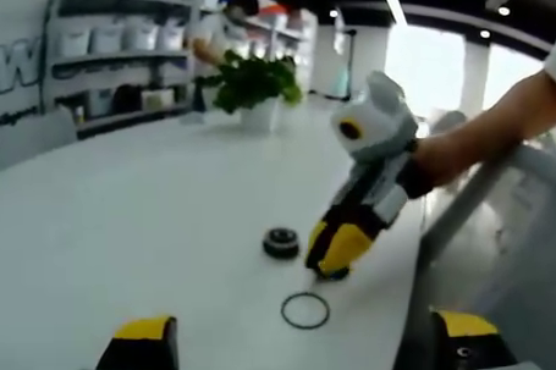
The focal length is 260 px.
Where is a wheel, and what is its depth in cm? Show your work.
Position in the image: (281, 243)
Endpoints: (263, 243), (298, 243)
Apparent size = 298 − 263 = 35 px
Actual size ≈ 4.0 cm
Distance from the camera = focal length × actual size / apparent size = 260 × 4.0 / 35 = 29.7 cm
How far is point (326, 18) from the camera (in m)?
4.445
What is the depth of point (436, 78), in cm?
409.4
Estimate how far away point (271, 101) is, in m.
0.882
